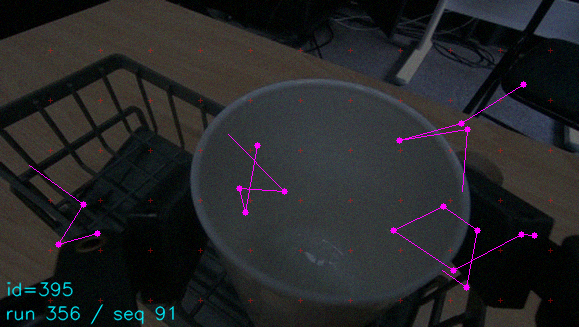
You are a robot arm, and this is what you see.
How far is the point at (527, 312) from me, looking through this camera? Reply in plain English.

20.4 cm from the camera.

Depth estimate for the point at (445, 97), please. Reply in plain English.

Roughly 137.4 cm.

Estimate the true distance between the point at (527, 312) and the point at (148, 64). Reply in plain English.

They're about 43.0 cm apart.

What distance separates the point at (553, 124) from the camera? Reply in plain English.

Roughly 131.6 cm.

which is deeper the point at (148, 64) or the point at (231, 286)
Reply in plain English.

The point at (148, 64) is the more distant one.

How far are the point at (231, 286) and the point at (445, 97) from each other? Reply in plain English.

About 146.9 cm, straight-line.

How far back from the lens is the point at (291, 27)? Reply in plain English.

Its depth is about 147.1 cm.

